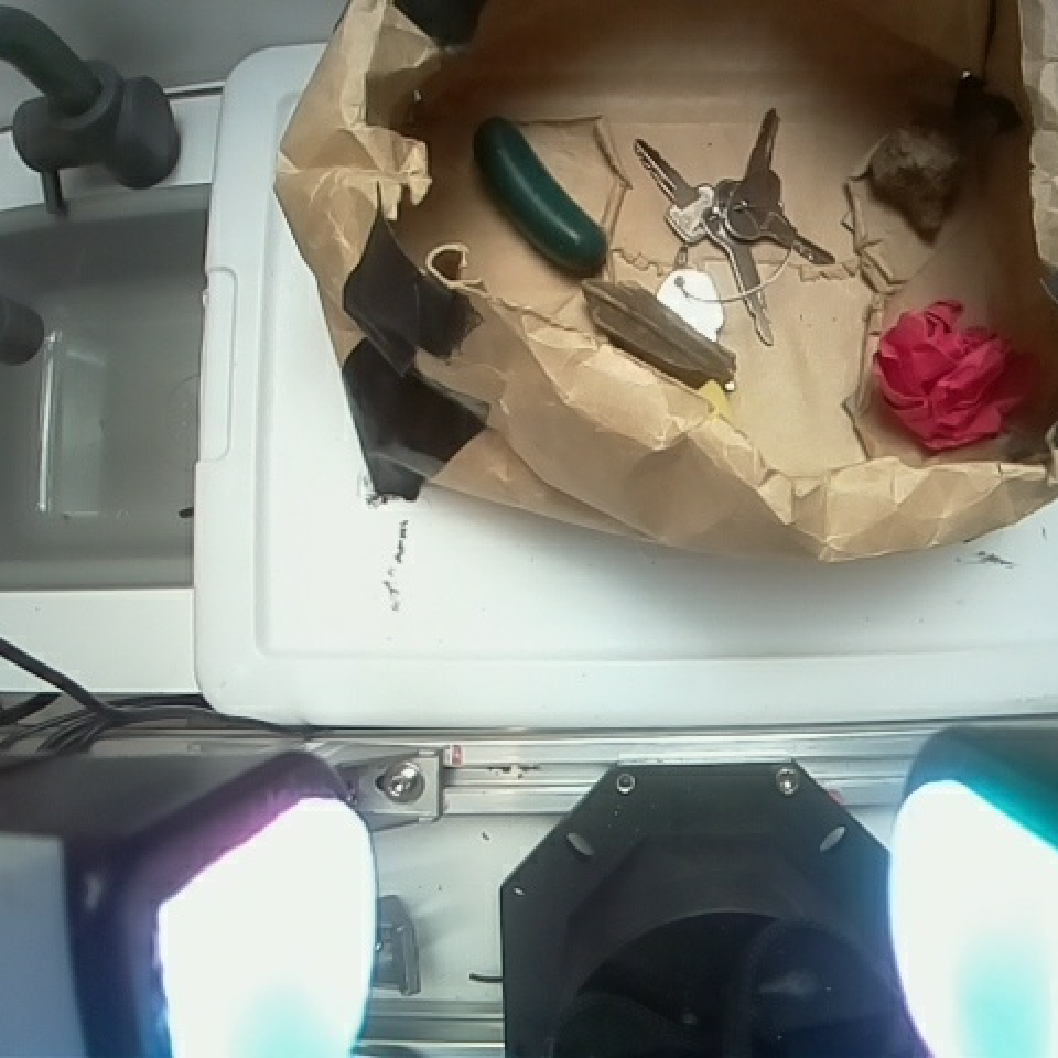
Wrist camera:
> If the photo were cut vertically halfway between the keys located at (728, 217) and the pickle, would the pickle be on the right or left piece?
Left
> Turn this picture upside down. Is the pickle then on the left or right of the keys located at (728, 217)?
Right
